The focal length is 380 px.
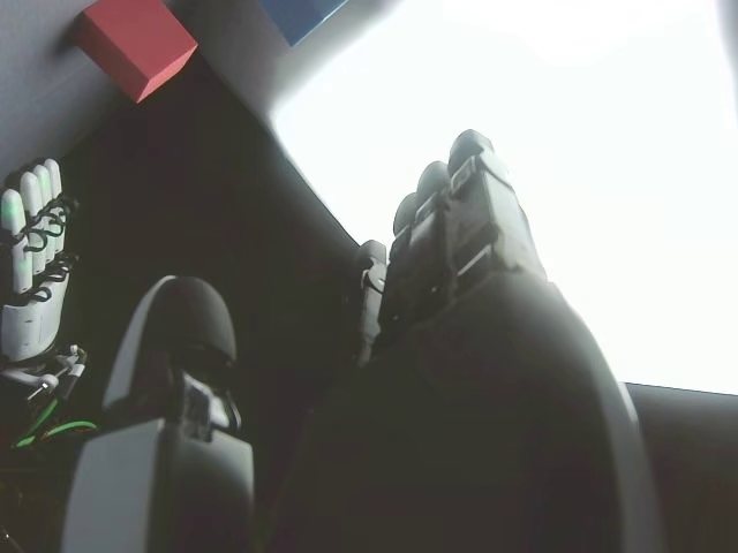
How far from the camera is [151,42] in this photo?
32.2 centimetres
